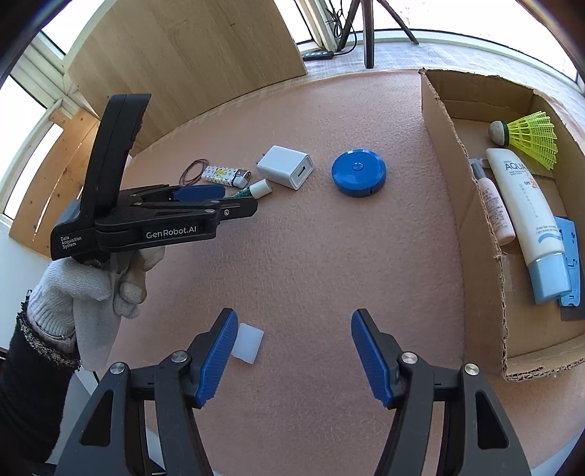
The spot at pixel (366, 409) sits thirteen centimetres from the camera.
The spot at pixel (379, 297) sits fifteen centimetres from the camera.
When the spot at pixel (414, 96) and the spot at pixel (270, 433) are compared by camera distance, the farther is the spot at pixel (414, 96).
